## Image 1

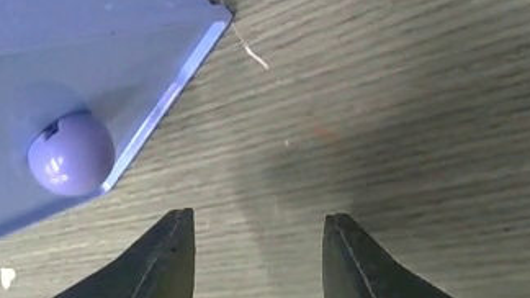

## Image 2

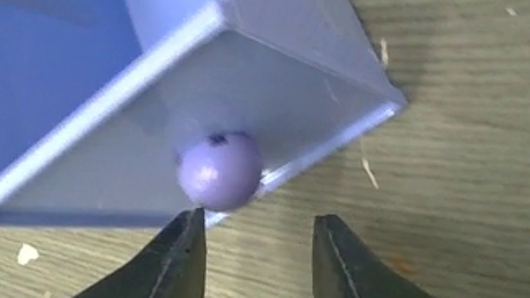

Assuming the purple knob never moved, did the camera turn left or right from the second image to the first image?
Right

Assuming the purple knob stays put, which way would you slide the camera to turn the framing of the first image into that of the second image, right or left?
Left

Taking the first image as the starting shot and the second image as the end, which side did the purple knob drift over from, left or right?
Left

